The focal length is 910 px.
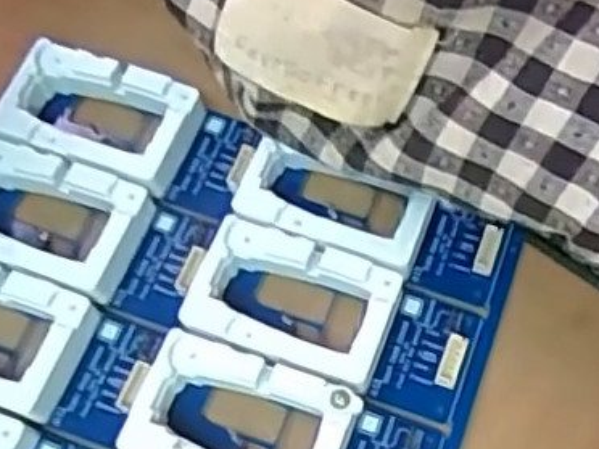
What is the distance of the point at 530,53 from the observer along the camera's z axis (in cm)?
22.2

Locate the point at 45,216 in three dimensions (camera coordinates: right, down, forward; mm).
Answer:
(-86, -3, 330)

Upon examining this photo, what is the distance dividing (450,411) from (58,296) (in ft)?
0.42

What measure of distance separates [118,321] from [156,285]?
1.7 cm

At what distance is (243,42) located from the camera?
0.851ft

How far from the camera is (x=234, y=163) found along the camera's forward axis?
327 millimetres

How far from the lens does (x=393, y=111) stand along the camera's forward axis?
26.0 cm

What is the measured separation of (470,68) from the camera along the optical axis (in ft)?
0.80

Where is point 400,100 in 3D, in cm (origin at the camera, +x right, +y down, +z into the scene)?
(2.9, -3.5, 25.4)

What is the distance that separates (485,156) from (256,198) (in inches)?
3.72

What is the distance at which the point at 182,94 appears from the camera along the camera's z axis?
1.074 ft

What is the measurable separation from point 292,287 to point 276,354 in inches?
1.19

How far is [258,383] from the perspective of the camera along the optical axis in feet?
0.94

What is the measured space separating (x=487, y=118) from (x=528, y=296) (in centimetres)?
9.4

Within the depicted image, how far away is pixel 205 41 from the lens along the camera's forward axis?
0.895ft

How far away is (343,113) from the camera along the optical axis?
0.855ft

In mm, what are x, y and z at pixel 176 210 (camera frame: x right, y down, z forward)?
(-41, -5, 325)
